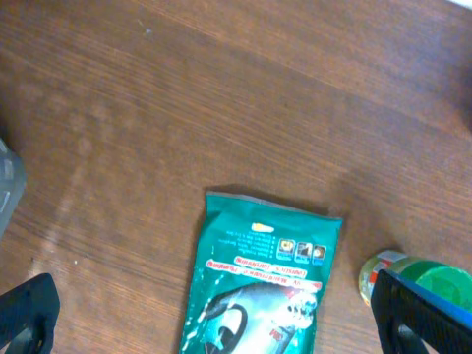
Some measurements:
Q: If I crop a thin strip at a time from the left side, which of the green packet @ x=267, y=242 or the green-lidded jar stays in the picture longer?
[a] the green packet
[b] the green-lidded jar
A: b
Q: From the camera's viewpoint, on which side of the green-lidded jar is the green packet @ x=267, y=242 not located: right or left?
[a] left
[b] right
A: b
